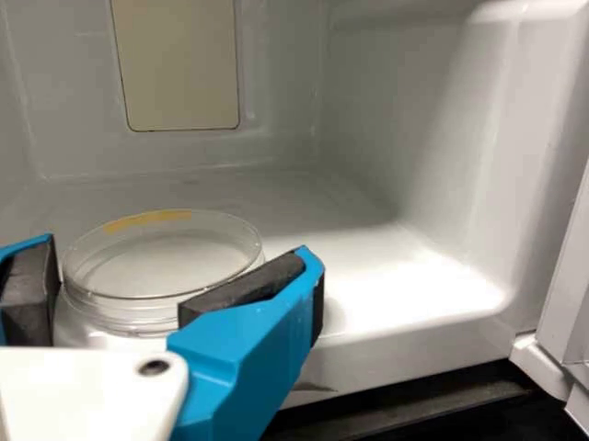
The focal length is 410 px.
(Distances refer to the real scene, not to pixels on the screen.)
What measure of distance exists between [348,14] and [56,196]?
11.79 inches

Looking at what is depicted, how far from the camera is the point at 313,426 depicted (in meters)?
0.20

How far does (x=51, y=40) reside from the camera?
0.36 m

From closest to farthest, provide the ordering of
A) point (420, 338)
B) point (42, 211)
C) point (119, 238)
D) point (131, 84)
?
point (420, 338), point (119, 238), point (42, 211), point (131, 84)

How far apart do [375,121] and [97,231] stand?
22.0 centimetres

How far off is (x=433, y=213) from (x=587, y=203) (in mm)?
99

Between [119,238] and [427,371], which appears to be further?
[119,238]

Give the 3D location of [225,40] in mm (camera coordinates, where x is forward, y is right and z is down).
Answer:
(397, -62, -169)

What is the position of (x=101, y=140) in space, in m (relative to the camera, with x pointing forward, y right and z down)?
(0.399, -0.182, -0.075)

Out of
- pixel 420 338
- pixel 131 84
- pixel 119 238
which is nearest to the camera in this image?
pixel 420 338

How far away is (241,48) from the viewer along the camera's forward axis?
0.40m

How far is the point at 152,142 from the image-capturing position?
0.41 m

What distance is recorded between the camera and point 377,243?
10.86 inches

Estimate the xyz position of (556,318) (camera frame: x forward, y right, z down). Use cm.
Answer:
(19.3, 12.3, 4.7)

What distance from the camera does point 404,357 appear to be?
0.652ft

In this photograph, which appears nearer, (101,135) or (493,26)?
(493,26)

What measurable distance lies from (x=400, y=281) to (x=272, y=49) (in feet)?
0.93

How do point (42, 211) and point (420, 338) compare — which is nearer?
point (420, 338)

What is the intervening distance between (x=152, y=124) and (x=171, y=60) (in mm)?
64

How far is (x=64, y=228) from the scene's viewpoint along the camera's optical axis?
297 mm

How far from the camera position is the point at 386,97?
1.029 ft

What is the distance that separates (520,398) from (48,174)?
1.363ft

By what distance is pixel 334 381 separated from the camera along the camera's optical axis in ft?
0.62
